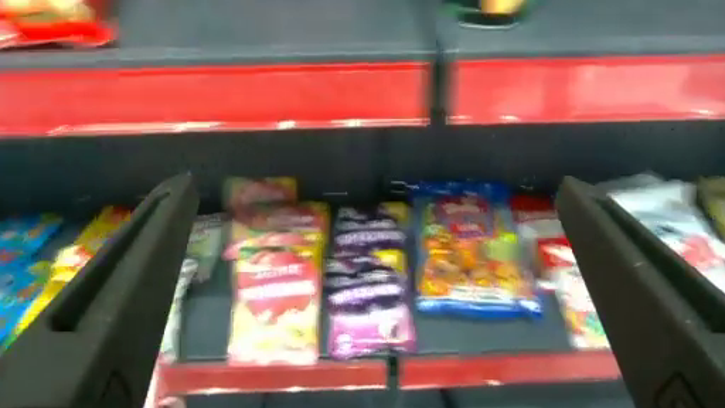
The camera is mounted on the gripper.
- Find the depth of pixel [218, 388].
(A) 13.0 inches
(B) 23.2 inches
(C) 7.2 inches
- B
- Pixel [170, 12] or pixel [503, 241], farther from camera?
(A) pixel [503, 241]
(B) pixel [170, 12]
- A
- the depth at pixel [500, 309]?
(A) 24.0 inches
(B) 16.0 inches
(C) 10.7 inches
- A
